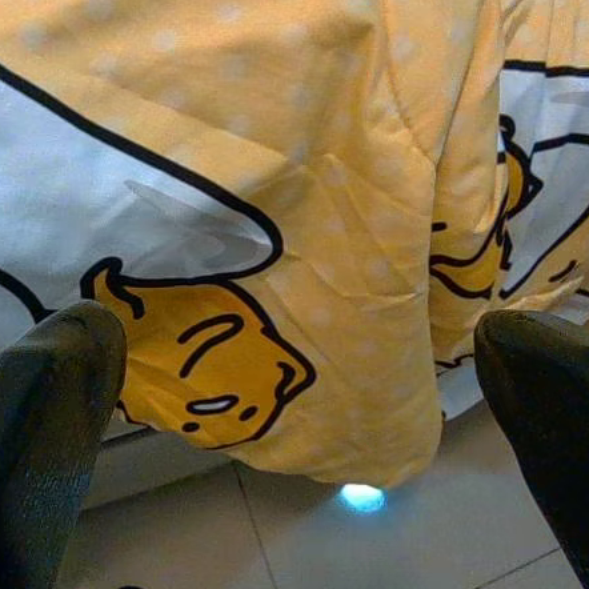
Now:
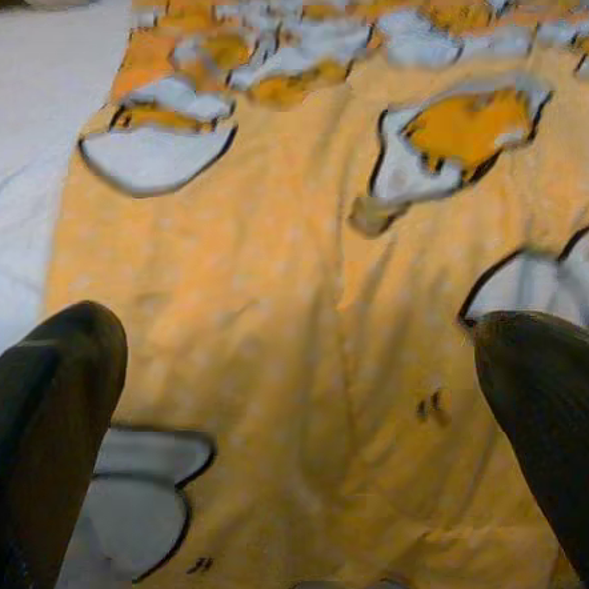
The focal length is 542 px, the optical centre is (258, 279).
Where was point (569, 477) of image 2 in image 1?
on the gripper
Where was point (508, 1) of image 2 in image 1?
out of view
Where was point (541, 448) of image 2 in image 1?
on the gripper
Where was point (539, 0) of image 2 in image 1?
out of view
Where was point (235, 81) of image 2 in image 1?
out of view
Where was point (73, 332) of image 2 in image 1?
on the gripper
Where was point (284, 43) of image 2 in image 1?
out of view
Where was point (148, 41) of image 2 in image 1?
out of view
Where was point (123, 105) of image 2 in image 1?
out of view
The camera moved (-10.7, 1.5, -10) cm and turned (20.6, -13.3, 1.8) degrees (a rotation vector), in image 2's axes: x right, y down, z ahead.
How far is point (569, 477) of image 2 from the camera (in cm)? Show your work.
Same point in image 1: it moves with the camera, so can't triangulate
Depth by eye ≈ 7.6 cm
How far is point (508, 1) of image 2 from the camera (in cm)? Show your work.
Same point in image 1: out of view, so can't triangulate
Depth by eye ≈ 87.6 cm
